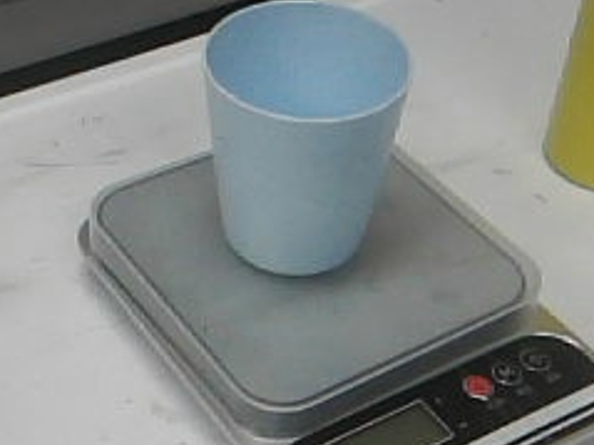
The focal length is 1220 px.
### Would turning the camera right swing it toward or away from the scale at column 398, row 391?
Toward

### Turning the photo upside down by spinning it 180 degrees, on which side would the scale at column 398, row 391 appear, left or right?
Left

